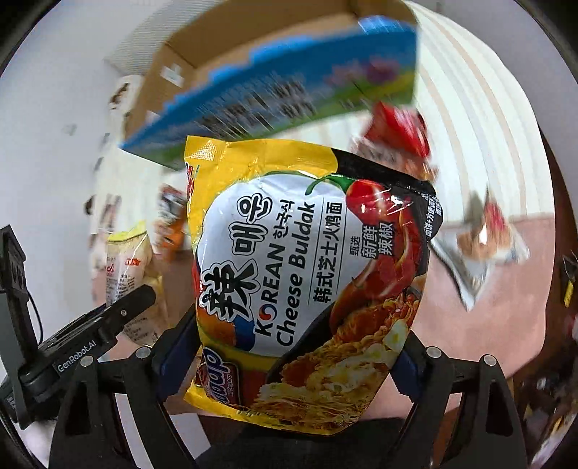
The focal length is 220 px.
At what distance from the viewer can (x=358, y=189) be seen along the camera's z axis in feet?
0.228

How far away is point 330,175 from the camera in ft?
0.234

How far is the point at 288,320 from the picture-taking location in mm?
72

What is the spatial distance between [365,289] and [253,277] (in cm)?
3.7

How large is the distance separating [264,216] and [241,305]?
31 millimetres

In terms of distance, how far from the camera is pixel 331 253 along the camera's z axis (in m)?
0.070

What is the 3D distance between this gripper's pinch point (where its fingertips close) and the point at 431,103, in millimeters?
280

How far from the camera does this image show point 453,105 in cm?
18.4

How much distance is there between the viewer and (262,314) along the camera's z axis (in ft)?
0.240

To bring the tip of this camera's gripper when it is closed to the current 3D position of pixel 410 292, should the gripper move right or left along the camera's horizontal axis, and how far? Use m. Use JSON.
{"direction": "right", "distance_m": 0.041}

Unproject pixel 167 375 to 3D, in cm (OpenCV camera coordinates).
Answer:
(-4.5, 4.9, 6.3)

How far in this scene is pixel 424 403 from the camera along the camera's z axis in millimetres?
43

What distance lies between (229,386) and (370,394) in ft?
0.204

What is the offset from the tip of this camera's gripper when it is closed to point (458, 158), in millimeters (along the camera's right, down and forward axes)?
(181, -126, 46)

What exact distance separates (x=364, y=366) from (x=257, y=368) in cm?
4.2

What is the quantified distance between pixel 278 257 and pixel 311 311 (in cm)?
2.1

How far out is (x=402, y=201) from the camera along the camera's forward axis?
0.068 metres

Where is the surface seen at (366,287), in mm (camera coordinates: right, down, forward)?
(25, 15, 68)

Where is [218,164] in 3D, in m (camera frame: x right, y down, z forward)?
(-0.026, -0.029, 0.077)

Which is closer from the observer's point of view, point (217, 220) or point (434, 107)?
point (217, 220)

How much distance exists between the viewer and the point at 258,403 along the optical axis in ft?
0.273

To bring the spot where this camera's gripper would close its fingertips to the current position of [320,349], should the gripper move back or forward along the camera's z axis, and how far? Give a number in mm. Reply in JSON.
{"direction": "back", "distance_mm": 57}

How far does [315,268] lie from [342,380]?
0.048 meters
